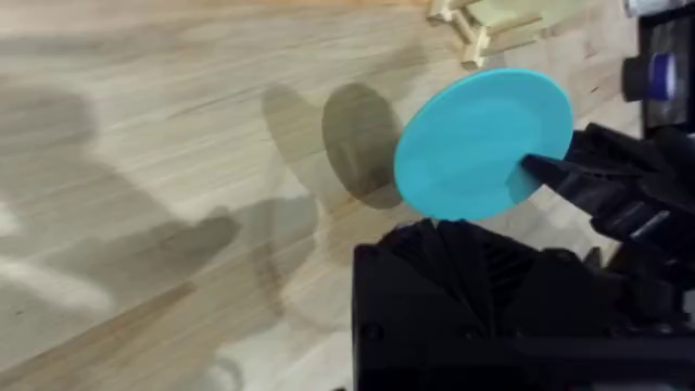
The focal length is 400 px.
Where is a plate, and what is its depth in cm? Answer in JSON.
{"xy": [484, 141], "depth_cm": 25.1}
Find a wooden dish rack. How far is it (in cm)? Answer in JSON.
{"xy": [484, 20], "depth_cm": 40.1}
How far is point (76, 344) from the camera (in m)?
0.195
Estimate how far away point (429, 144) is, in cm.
24.3
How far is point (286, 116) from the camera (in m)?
0.268
